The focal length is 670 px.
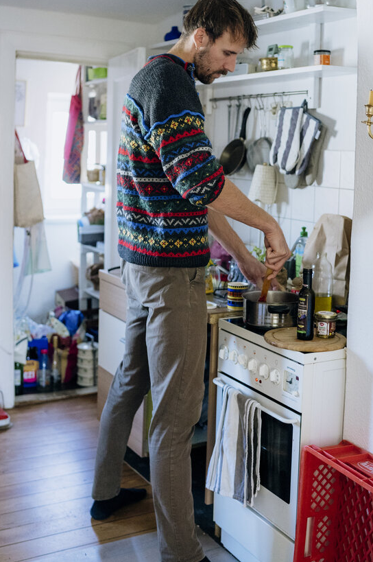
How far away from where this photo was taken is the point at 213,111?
336 cm

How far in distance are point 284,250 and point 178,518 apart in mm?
867

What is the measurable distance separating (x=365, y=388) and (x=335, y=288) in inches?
20.2

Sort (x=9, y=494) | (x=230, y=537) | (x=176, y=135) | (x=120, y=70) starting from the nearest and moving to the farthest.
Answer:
(x=176, y=135), (x=230, y=537), (x=9, y=494), (x=120, y=70)

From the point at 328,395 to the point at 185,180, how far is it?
0.73 metres

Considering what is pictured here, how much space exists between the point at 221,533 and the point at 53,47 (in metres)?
2.57

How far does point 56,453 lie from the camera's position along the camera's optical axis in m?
3.08

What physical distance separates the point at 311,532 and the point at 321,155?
1434mm

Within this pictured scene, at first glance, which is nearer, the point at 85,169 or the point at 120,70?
the point at 120,70

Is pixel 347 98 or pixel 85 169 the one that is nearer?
pixel 347 98

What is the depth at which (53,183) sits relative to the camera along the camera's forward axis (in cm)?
522

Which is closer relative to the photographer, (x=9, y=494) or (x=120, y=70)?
(x=9, y=494)

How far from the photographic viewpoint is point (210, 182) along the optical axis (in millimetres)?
1763

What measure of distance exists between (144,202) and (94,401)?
208 centimetres

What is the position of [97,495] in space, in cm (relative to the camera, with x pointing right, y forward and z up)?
(-32, 243, -78)

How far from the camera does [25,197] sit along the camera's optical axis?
364cm

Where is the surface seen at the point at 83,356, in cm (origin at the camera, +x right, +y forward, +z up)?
(-61, 397, -45)

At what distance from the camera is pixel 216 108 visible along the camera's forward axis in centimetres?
334

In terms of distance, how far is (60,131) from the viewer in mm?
5205

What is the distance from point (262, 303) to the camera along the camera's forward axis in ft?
6.81

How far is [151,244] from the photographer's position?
196 cm

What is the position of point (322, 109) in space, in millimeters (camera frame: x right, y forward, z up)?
(533, 2603, 672)

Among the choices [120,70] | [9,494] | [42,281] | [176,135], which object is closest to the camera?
[176,135]
